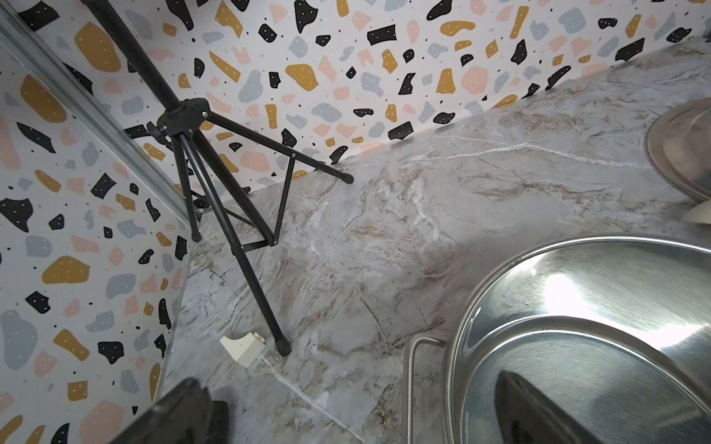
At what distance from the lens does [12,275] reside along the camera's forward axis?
0.370 metres

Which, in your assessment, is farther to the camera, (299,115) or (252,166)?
(252,166)

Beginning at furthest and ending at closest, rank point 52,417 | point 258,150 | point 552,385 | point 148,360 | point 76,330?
point 258,150 → point 148,360 → point 76,330 → point 52,417 → point 552,385

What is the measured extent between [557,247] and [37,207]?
25.55 inches

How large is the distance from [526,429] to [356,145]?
2.071ft

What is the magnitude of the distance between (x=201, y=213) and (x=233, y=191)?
283mm

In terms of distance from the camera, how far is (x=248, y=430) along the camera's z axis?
1.241 ft

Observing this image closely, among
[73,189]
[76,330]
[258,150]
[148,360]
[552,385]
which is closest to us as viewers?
[552,385]

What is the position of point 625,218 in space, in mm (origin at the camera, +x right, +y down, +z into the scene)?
(380, -5, 419)

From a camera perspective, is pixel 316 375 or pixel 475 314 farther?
pixel 316 375

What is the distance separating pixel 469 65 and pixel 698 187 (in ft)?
1.281

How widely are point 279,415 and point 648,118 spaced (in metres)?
0.735

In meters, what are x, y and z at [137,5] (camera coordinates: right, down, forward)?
(-0.326, -0.303, 0.438)

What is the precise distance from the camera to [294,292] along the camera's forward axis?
483 mm

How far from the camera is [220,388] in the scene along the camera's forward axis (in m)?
0.419

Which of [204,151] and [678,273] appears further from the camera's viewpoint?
[204,151]

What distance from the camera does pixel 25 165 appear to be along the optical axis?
413 millimetres

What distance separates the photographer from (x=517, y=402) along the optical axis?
0.270 feet

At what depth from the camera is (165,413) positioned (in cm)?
7.7

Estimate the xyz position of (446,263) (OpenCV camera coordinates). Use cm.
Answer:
(13.7, 5.9, 44.6)

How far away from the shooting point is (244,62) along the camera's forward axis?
51.7 cm

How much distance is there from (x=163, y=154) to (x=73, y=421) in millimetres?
424

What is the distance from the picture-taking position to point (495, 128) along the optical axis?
1.942 ft
